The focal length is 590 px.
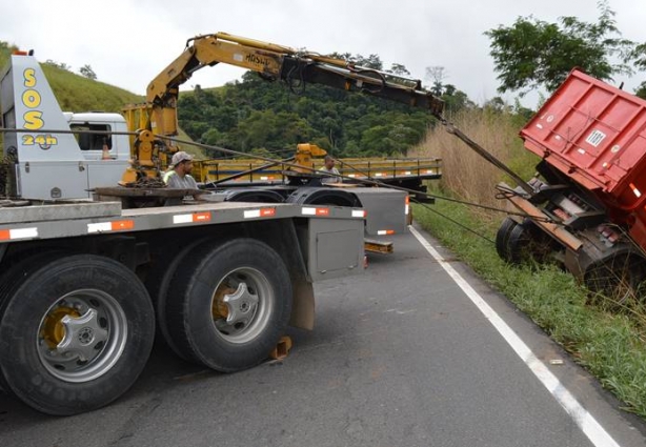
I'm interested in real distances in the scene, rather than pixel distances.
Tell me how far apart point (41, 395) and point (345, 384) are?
214cm

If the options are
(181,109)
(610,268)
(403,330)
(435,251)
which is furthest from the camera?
(181,109)

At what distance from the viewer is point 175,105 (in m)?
12.1

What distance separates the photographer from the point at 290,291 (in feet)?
17.3

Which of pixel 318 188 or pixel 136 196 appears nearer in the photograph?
pixel 136 196

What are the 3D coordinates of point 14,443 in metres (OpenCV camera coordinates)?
(-1.89, 1.35, 3.62)

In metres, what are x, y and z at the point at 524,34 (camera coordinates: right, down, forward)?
(5.68, -5.34, 16.69)

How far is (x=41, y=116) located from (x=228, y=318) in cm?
728

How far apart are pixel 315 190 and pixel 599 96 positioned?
15.0 feet

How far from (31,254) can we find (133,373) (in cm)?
109

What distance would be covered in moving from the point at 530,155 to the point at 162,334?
12457 millimetres

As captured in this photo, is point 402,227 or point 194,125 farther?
point 194,125

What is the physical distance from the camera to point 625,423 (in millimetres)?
3898

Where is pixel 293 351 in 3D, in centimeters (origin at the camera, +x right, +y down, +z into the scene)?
(-27, 118, 542)

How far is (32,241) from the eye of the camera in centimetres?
383

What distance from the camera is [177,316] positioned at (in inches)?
179

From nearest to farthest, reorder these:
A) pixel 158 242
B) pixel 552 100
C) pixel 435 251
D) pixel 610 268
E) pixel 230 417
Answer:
pixel 230 417 < pixel 158 242 < pixel 610 268 < pixel 552 100 < pixel 435 251

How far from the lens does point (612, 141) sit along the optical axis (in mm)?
7707

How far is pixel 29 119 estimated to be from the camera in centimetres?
1013

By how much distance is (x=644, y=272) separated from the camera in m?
7.75

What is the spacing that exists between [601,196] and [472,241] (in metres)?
3.82

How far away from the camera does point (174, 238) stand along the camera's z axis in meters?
4.89

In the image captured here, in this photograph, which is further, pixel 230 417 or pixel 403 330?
pixel 403 330
